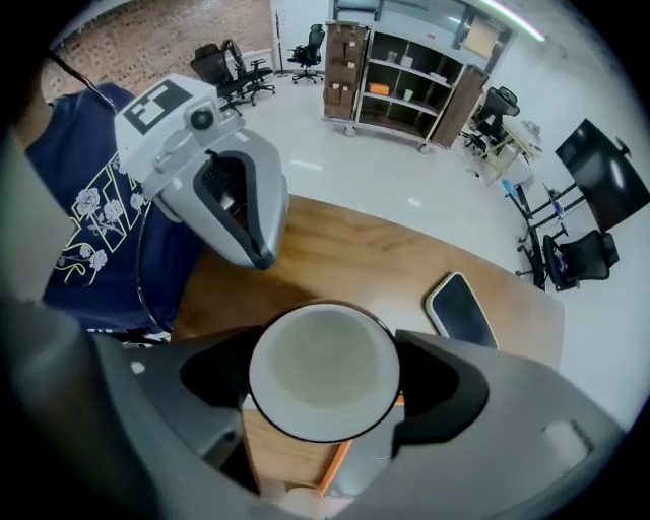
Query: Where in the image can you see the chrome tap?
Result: Not in frame
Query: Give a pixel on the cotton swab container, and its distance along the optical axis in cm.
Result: Not in frame
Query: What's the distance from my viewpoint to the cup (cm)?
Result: Around 8.9 cm
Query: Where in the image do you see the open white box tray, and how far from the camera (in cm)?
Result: Not in this picture
